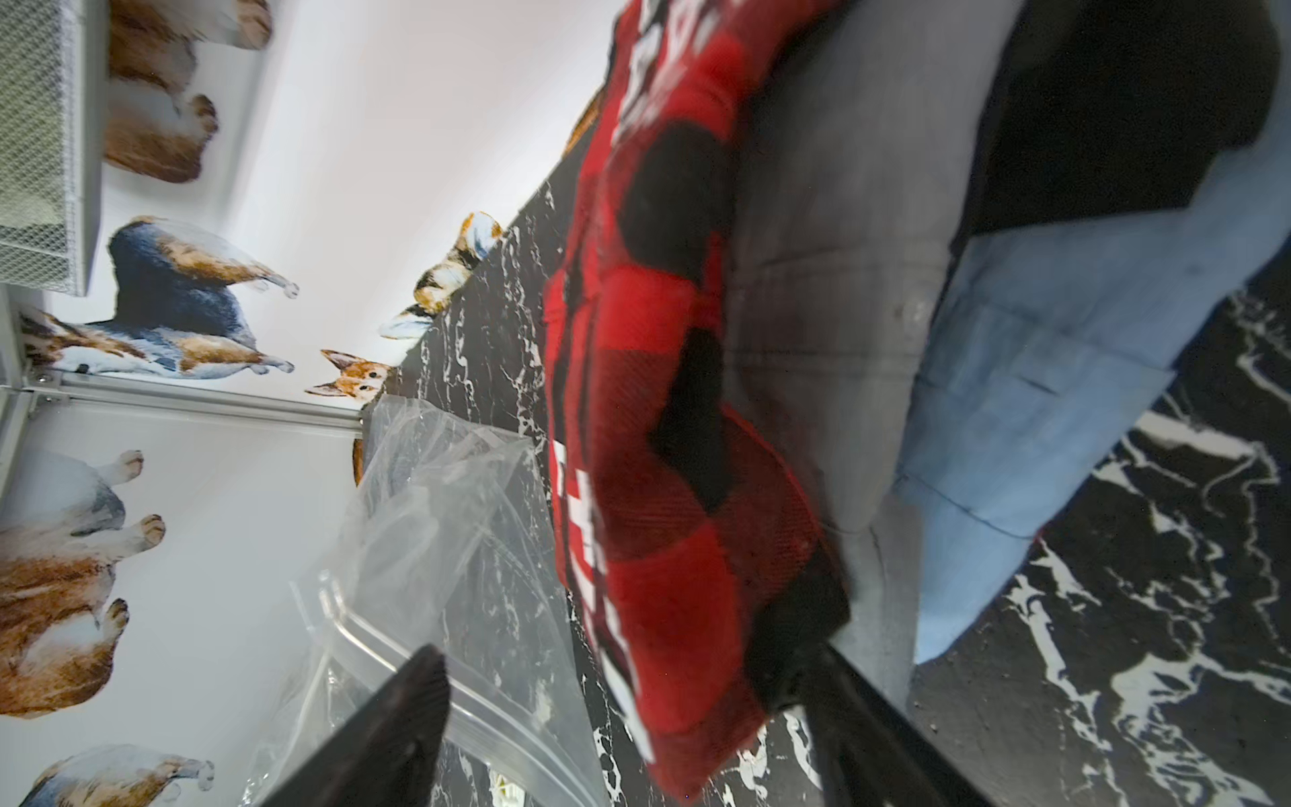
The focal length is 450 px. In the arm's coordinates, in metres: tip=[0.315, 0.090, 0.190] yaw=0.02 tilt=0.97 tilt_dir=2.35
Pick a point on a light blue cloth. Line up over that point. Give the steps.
Light blue cloth: pixel (1073, 312)
Spot straight below the gripper: (897, 571)
Offset right in the picture ≈ 0.075 m
Offset up in the picture ≈ 0.085 m
Picture right, in the arm's axes = (cos(yaw), sin(yaw)) = (cos(0.02), sin(0.02)) = (1.000, 0.020)
Picture up, in the arm's axes = (-sin(yaw), cos(yaw)) = (-0.020, 1.000)
Move = offset right × picture right + offset up × picture up = 0.075 × (1.000, 0.020) + 0.085 × (-0.020, 1.000) = (0.073, 0.087) m
Target = tip + move = (0.315, 0.090) + (0.073, 0.087) = (0.388, 0.177) m
Length of the move = √(0.073² + 0.087²) = 0.114 m
Lined up to begin with (within 0.02 m)? 0.114 ≥ 0.02, so no
